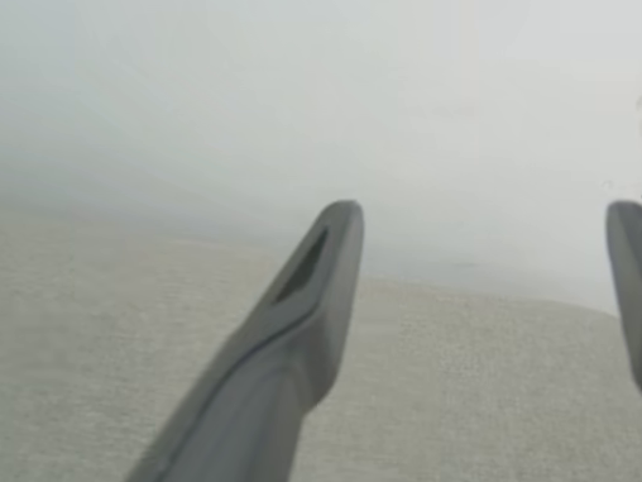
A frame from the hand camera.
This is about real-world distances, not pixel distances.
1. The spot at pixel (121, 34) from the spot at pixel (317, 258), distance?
506 millimetres.
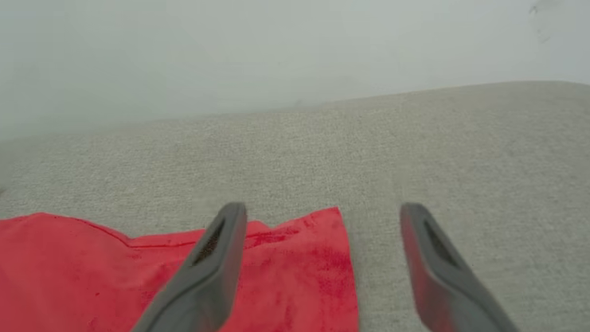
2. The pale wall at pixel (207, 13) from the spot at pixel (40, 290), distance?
406 millimetres.
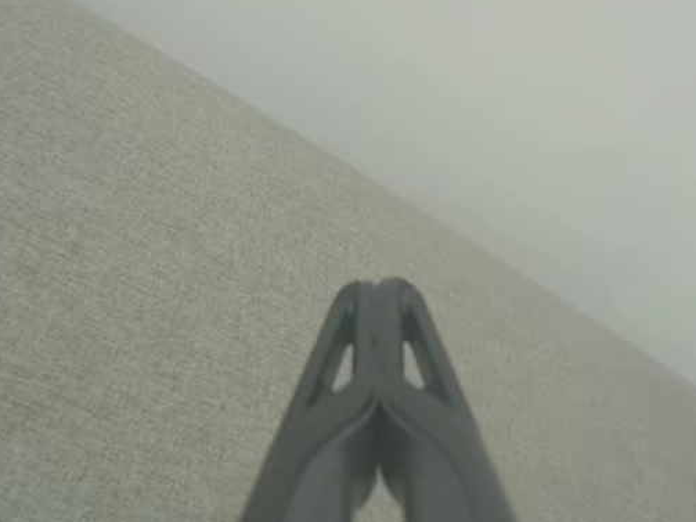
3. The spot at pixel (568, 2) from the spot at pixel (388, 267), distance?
337 millimetres.
